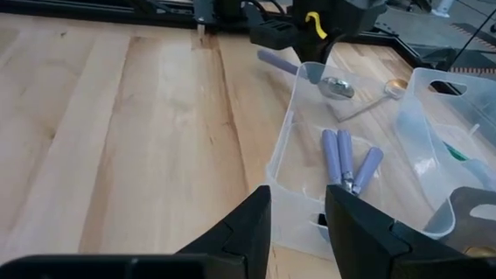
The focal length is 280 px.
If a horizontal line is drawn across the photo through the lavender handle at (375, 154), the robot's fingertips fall below it.
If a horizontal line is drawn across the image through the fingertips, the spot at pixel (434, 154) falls above it.
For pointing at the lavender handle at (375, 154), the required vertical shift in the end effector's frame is down.
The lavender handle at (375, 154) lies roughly 26 centimetres from the fingertips.
